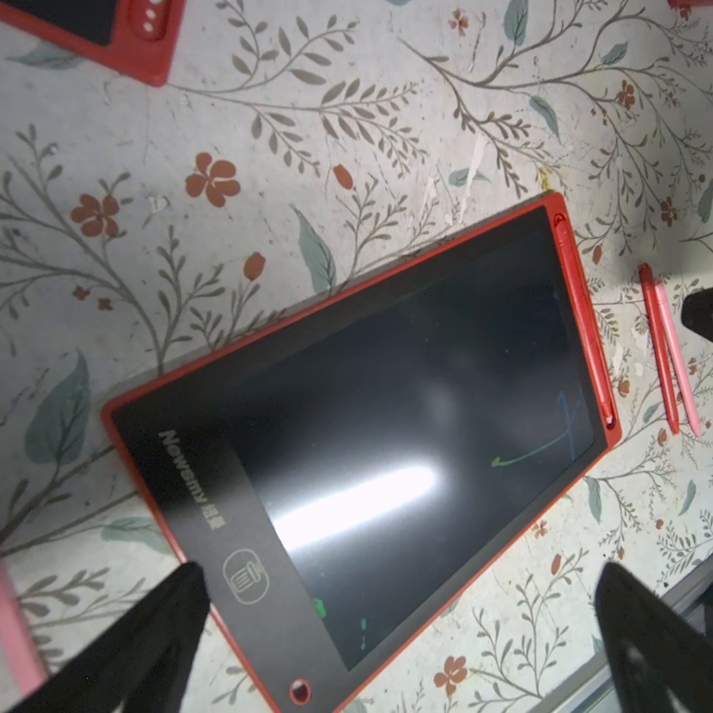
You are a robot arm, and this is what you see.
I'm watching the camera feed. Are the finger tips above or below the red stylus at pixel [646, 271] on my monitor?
below
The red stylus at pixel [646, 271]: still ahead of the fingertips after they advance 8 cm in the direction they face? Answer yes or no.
yes
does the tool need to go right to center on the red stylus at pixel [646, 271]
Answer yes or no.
yes
